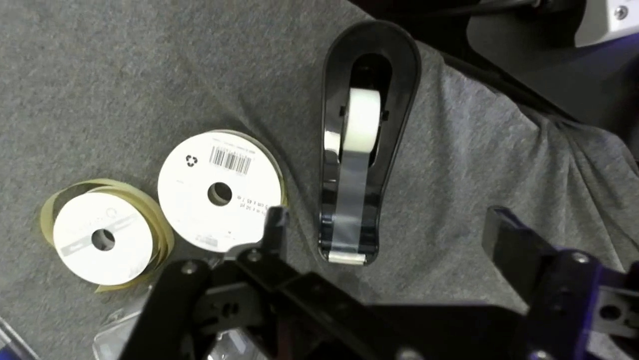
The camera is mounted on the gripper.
Need to know if point [260, 314] is further from the camera than the black tape dispenser located at [392, 135]. Return a boolean. False
Point [160, 302] is less than 4.8 in from camera, true? Return a boolean. True
Which is nearer to us in this shot, point [598, 185] or point [406, 331]? Point [406, 331].
Let me check the distance from the black tape dispenser located at [392, 135] to point [260, 314]. About 6.9 in.
need distance point [160, 302] to point [598, 185] About 13.8 in.
Are the camera and point [611, 236] more than 20 in apart? Return a boolean. False
Estimate depth: point [149, 128]. About 12.1 in.
